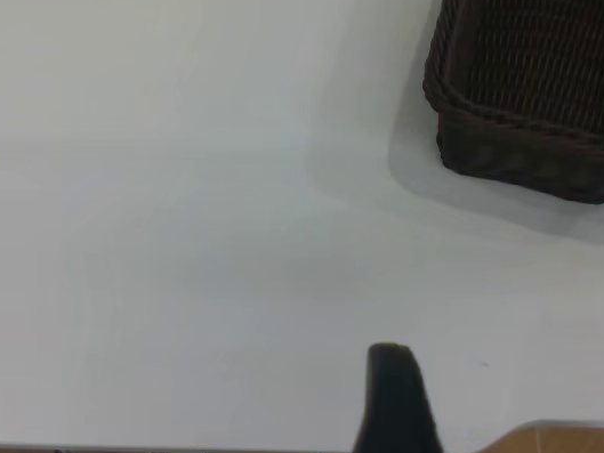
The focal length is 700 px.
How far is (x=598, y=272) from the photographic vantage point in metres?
0.51

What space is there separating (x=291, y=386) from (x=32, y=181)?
0.25 metres

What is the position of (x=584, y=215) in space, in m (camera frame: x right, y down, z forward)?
(0.211, -0.009, 0.533)

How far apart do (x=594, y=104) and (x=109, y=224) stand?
0.39 m

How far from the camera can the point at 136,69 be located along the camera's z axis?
58.6cm

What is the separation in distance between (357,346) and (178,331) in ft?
0.41

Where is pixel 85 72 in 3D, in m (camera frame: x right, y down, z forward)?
(-0.181, -0.129, 0.583)

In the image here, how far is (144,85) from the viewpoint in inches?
22.80

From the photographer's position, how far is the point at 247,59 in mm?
593

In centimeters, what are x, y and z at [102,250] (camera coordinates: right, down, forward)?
(-14.6, 1.8, 51.1)

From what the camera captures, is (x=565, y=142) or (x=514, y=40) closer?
(x=565, y=142)

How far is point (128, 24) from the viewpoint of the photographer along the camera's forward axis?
0.61 meters

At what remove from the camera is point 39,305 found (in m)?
0.49

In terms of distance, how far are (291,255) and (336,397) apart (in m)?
0.11

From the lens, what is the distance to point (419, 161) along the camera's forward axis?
55.2cm

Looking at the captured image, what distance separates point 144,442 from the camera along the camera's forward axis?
45.1 cm

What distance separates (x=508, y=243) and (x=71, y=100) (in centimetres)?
36.3

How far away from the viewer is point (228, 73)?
0.59 meters

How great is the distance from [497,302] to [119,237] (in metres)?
0.28
